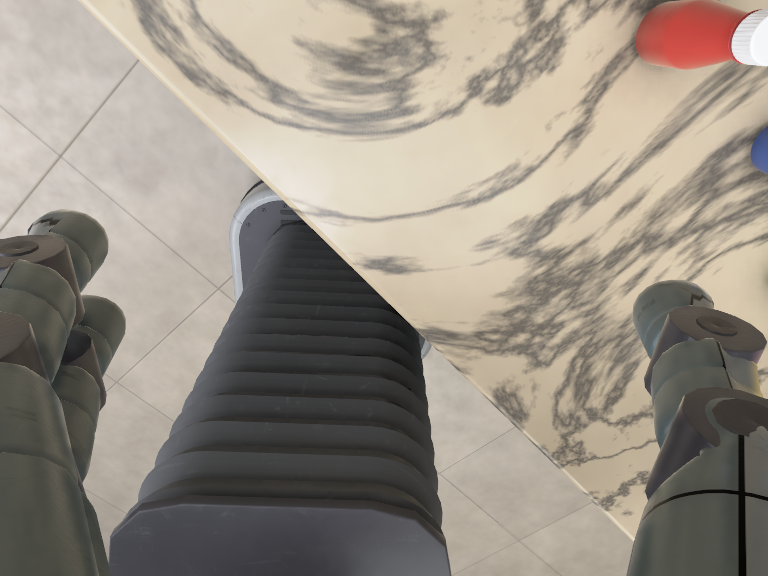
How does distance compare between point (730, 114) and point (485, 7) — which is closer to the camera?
point (485, 7)

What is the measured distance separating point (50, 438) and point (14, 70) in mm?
1451

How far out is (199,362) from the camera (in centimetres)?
153.4

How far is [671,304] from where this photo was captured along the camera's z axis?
0.383 feet

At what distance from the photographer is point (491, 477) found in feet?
5.835

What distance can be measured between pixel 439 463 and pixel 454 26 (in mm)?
1615

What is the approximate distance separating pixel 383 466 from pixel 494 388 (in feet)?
0.437

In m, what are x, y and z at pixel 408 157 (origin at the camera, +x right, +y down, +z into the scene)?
(0.019, -0.102, 0.389)

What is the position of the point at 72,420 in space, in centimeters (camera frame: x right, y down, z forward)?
(-5.7, 2.4, 9.2)

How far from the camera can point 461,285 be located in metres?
0.442

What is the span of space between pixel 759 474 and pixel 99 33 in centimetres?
138.2

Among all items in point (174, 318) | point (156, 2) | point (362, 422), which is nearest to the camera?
point (156, 2)

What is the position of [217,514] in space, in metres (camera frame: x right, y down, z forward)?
(-0.143, 0.194, 0.426)

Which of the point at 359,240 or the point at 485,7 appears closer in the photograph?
the point at 485,7

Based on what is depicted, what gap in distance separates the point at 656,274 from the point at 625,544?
196.6 cm

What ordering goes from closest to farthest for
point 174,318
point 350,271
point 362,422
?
1. point 362,422
2. point 350,271
3. point 174,318

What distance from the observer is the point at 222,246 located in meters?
1.353

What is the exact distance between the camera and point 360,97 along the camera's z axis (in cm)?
36.8

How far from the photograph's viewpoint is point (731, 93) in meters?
0.368

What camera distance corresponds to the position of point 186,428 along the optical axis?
0.516 metres

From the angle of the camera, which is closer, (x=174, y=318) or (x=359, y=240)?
(x=359, y=240)

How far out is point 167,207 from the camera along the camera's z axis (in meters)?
1.300

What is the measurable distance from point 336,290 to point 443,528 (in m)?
1.468
